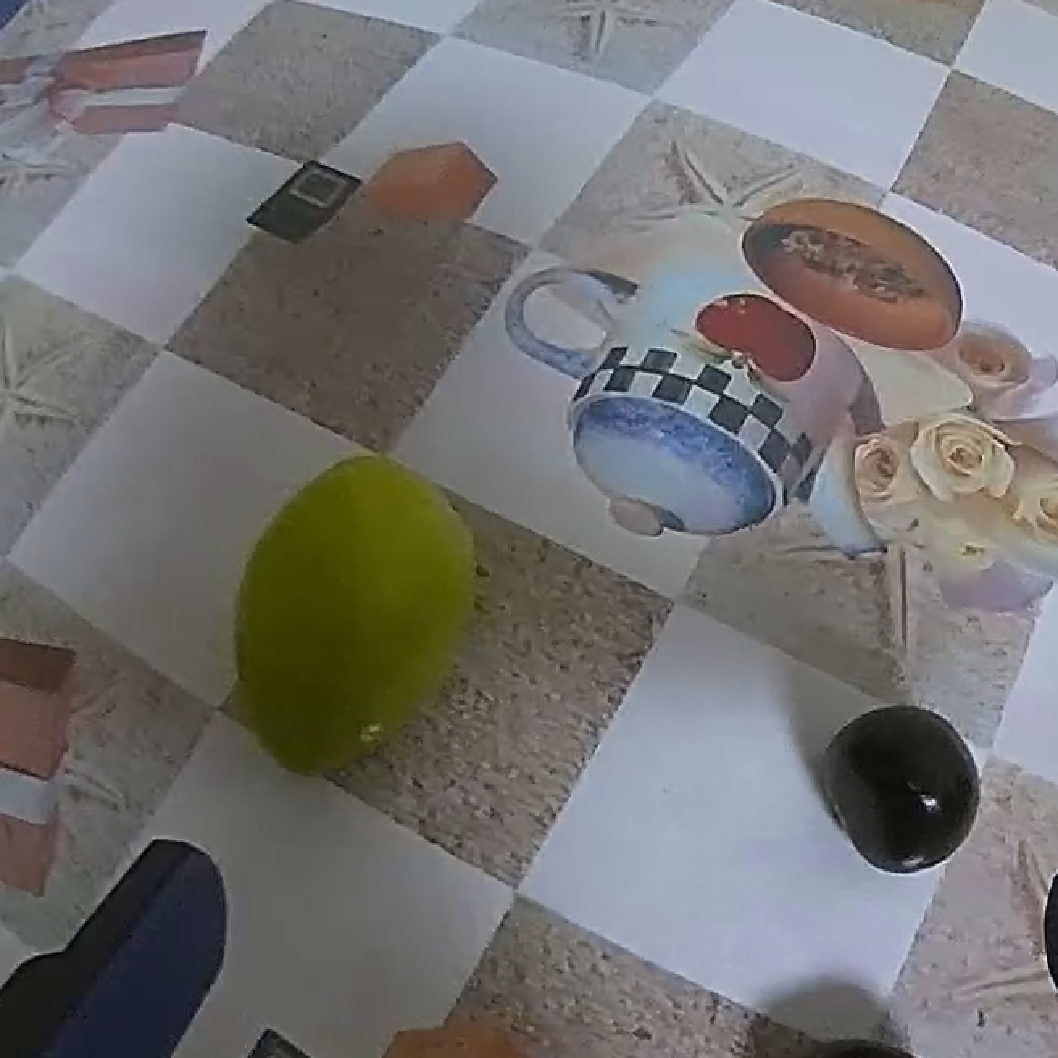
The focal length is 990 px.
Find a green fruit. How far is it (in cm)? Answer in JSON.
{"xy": [354, 605], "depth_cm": 15.2}
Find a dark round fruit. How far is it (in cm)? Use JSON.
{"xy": [900, 773], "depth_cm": 15.3}
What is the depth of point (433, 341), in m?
0.212
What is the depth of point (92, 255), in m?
0.225
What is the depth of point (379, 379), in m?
0.208
